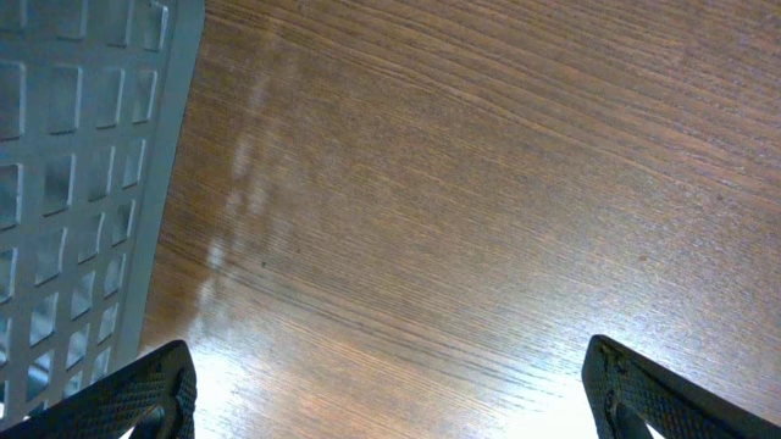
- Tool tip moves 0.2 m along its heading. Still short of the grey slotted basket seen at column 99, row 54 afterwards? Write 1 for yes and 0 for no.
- 0
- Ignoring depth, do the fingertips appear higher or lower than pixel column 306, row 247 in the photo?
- The fingertips are lower in the photo.
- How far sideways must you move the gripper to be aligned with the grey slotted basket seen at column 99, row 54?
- Close to 0.124 m to the left.
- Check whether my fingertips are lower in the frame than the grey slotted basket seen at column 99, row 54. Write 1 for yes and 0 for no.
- 1.
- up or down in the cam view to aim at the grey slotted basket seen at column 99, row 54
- Needs to go up.
